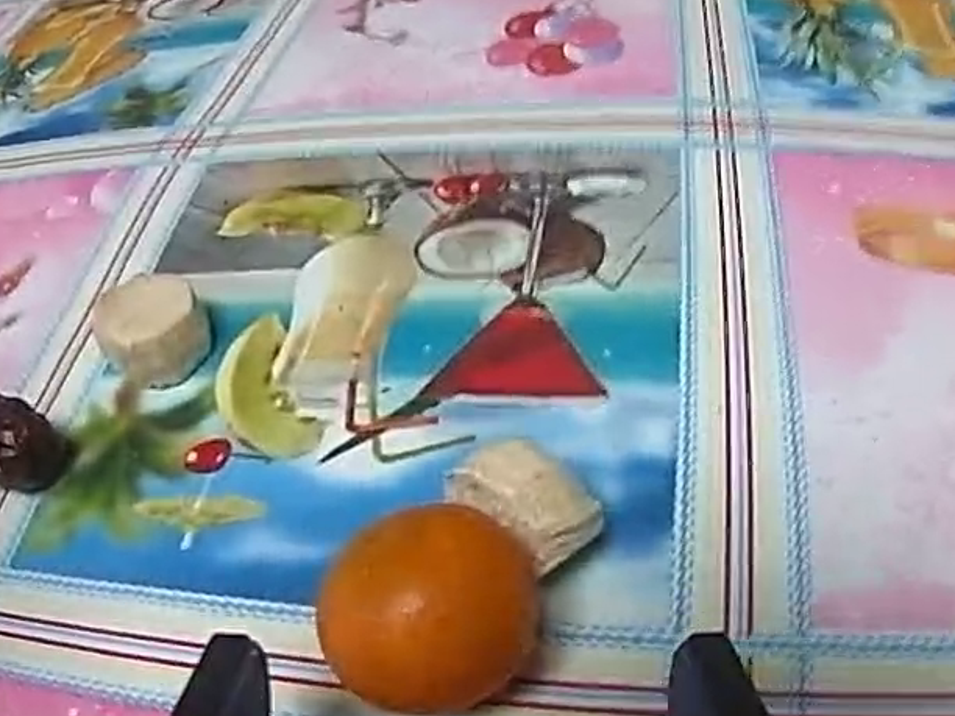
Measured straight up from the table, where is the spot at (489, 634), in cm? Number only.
2.1
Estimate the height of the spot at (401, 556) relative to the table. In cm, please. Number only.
2.6
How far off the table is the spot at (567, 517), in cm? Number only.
1.5
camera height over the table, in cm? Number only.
13.4
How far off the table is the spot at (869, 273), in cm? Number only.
0.0
